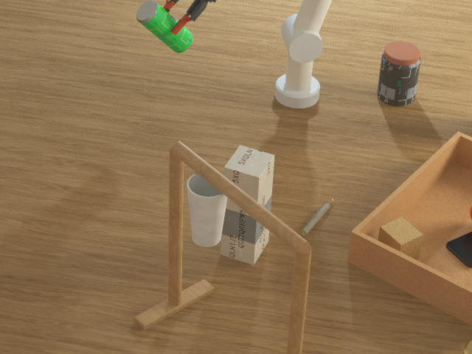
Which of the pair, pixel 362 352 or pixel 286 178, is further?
pixel 286 178

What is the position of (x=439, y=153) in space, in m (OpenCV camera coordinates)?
(0.405, -0.046, 2.611)

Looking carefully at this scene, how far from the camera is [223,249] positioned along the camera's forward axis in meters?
2.455

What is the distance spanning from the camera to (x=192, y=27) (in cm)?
307.5

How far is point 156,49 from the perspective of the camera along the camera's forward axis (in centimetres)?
299.7

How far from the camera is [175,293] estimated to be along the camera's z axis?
7.611 ft

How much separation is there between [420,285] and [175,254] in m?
0.459

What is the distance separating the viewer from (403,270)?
2384 millimetres

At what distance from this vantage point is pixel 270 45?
3029 mm

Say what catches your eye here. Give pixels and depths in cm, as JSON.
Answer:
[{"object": "cup", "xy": [205, 211], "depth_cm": 206.7}, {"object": "box", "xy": [402, 237], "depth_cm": 242.6}]

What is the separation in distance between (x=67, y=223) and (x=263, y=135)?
485 millimetres

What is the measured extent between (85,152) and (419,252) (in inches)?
28.33

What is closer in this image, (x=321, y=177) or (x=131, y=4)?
(x=321, y=177)

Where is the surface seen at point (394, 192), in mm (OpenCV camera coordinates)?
(305, 29, 2513)

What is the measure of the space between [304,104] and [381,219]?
0.433 metres

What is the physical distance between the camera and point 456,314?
235.6cm

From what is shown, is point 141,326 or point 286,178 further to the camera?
point 286,178

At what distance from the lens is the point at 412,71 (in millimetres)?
2800
